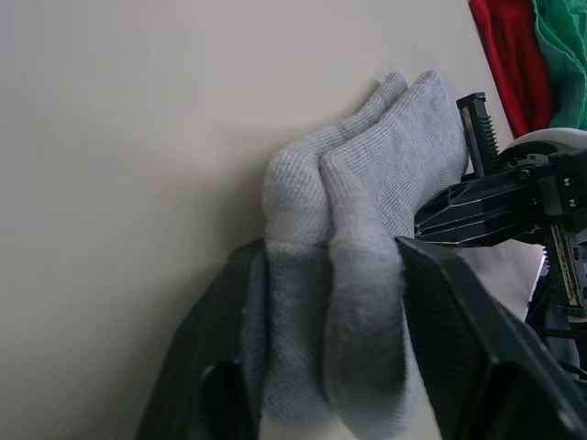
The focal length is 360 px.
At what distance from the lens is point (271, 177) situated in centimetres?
8.9

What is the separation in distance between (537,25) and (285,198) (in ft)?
1.341

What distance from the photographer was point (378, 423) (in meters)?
0.083

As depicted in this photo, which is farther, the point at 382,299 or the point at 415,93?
the point at 415,93

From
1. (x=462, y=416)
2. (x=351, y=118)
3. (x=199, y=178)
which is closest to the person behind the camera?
(x=462, y=416)

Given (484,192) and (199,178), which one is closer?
(199,178)

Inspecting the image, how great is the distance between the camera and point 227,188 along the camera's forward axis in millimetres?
93

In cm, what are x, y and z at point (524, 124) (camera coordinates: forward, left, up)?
(37.3, -24.1, 9.8)

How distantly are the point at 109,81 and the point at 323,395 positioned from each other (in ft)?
0.280

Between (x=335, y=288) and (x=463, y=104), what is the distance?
166mm

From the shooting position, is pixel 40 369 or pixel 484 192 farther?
pixel 484 192

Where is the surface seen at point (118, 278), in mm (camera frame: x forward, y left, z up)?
(75, 37, -13)

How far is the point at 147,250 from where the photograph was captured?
0.079 metres

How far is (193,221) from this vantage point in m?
0.087

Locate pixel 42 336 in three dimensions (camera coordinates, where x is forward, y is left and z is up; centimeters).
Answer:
(6.5, 4.6, -2.2)

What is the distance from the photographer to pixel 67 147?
72mm

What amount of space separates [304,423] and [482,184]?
130 millimetres

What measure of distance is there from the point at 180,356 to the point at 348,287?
0.035m

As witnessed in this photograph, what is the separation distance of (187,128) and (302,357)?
0.200ft

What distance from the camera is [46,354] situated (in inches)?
2.58

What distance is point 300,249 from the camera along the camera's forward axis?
0.271 ft

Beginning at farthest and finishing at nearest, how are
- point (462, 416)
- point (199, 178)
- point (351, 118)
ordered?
point (351, 118) > point (199, 178) > point (462, 416)

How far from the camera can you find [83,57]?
7.6 centimetres
